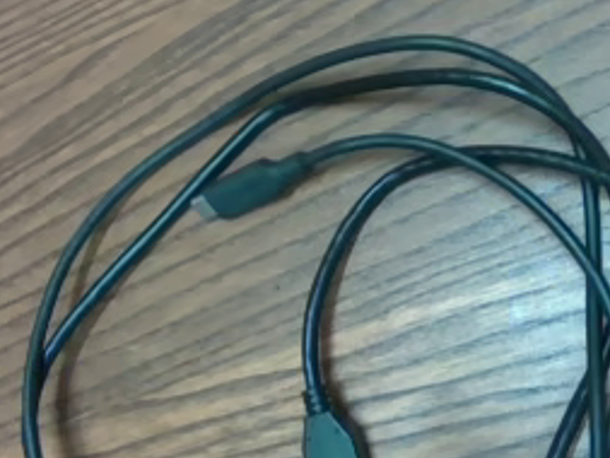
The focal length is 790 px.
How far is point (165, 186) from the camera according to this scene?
0.27 m

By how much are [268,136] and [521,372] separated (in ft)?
0.35

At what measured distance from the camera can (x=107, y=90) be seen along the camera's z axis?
0.28 m

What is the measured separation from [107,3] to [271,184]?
9.8 centimetres

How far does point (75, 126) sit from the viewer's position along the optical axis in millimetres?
284

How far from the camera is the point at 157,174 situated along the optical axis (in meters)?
0.27

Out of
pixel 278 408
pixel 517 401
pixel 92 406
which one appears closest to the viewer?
pixel 517 401

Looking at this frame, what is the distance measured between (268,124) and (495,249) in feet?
0.27

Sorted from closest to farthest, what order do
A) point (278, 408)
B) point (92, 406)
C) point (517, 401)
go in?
point (517, 401) < point (278, 408) < point (92, 406)

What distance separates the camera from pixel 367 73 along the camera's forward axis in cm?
24.2

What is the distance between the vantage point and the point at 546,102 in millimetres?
211

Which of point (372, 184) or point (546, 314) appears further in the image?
point (372, 184)

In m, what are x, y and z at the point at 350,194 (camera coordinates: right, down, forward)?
(0.015, -0.010, 0.237)

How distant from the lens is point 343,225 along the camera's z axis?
23.2 centimetres

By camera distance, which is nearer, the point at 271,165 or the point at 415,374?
the point at 415,374

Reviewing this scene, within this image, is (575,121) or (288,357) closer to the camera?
(575,121)

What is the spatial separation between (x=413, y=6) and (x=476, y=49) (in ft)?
0.09

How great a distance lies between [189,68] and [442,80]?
8.7 cm

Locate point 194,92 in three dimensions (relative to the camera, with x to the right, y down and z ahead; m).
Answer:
(-0.034, -0.043, 0.266)

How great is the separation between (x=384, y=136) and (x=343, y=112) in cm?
2.0

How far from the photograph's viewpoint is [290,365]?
0.23 m

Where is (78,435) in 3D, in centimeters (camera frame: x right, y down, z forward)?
(-7.2, 6.7, 26.2)

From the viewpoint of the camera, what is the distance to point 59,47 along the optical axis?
293mm
